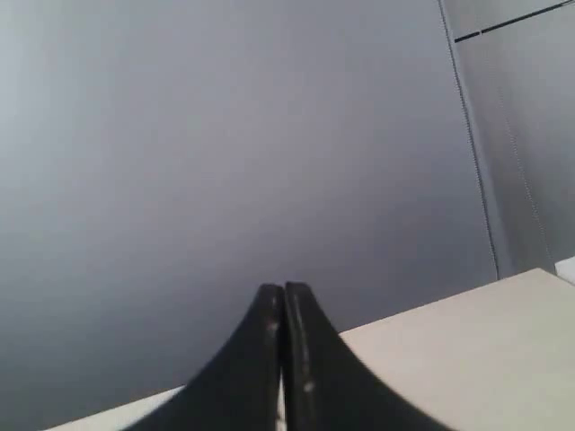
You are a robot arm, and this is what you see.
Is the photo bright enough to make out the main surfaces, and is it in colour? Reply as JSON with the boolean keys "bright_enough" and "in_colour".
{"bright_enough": true, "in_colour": true}
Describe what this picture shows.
Dark gripper fingers reach in from the bottom over a pale beige surface, with a large plain grey panel behind it and a lighter panel at the right.
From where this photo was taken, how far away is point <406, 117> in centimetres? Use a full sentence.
In this image, the depth of point <406, 117> is roughly 82.5 centimeters.
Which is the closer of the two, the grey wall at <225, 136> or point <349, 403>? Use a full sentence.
Of the grey wall at <225, 136> and point <349, 403>, the lower depth value goes to point <349, 403>.
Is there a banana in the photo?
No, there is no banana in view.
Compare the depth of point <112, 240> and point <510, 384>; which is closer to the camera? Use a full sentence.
Of point <112, 240> and point <510, 384>, the camera is closer to point <510, 384>.
